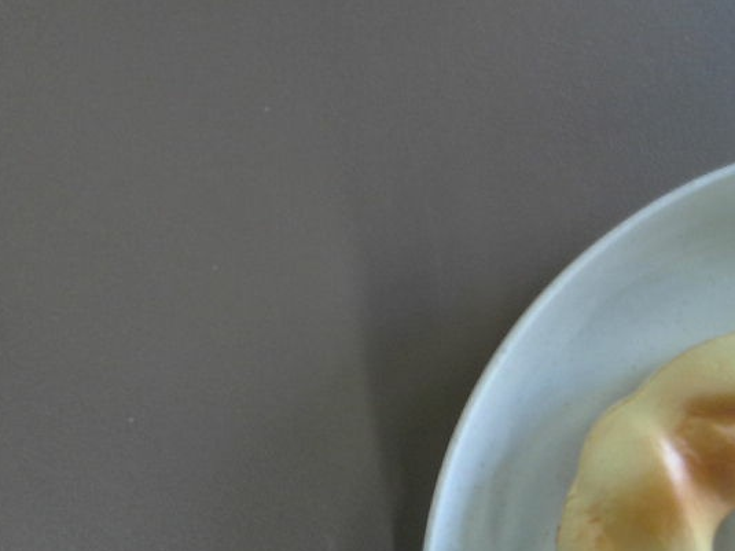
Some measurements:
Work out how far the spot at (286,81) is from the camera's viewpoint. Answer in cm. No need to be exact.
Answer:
Approximately 16 centimeters.
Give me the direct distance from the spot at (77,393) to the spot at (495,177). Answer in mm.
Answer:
approx 117 millimeters
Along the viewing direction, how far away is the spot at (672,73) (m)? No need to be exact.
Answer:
Looks like 0.16 meters.
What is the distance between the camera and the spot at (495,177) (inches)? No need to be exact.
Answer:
Somewhere near 6 inches.
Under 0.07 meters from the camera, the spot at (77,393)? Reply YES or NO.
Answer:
NO
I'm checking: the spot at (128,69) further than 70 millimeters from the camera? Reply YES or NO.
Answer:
YES
